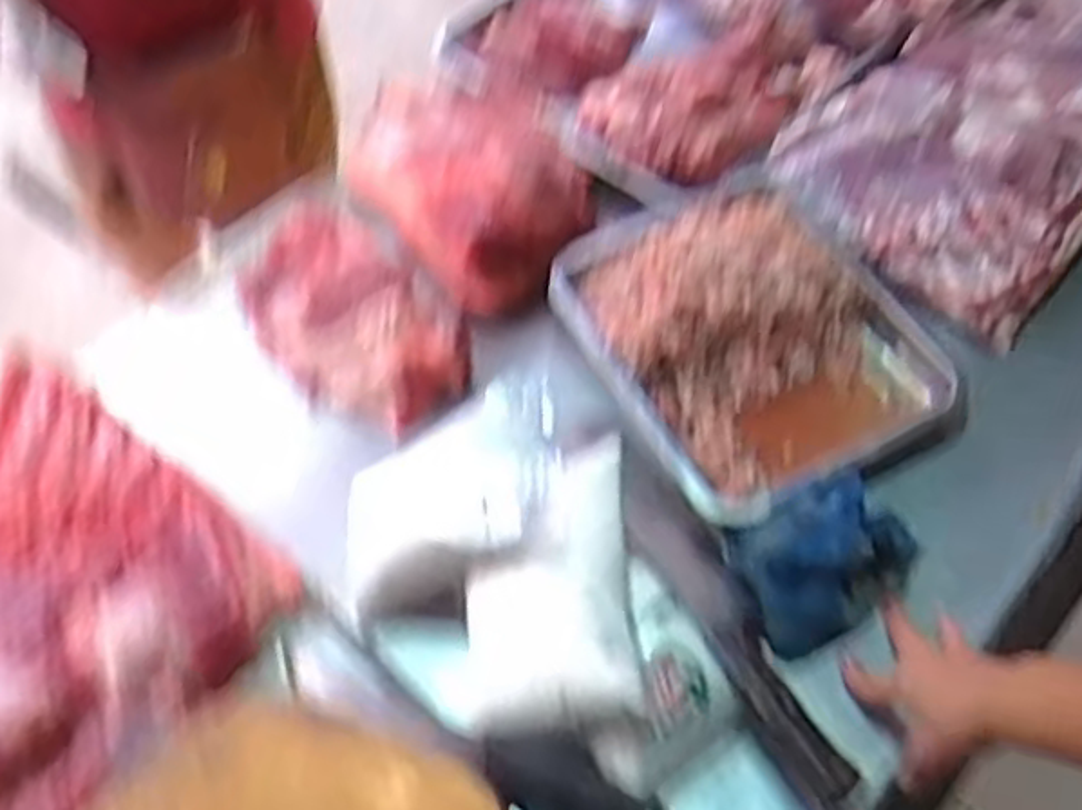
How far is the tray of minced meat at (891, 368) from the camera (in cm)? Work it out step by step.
Edge pixels: (641, 210), (821, 477)
Physical span ~ 27.7 cm
Span in pixels = sqrt((821 - 641)**2 + (477 - 210)**2) = 322 px
Focal length ~ 1050 px
Distance = focal length * physical span / span in pixels = 1050 * 27.7 / 322 = 90.3 cm
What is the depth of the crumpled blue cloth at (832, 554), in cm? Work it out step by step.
Edge pixels: (763, 628), (917, 544)
Physical span ~ 13.1 cm
Span in pixels = sqrt((917 - 763)**2 + (628 - 544)**2) = 175 px
Distance = focal length * physical span / span in pixels = 1050 * 13.1 / 175 = 78.6 cm
